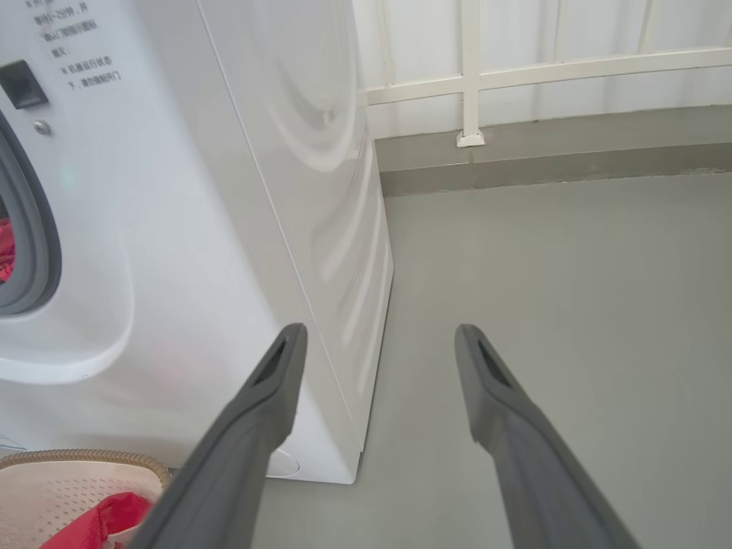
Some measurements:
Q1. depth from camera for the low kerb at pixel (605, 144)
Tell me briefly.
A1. The low kerb at pixel (605, 144) lies at roughly 34.5 inches from the camera.

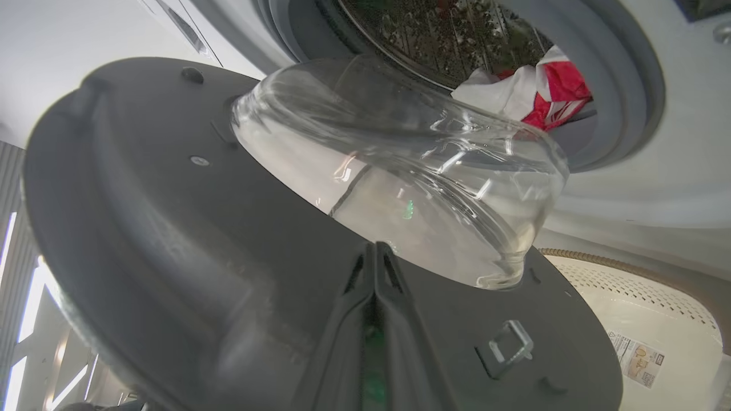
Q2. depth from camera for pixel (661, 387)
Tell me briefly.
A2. Pixel (661, 387) lies at roughly 14.4 inches from the camera.

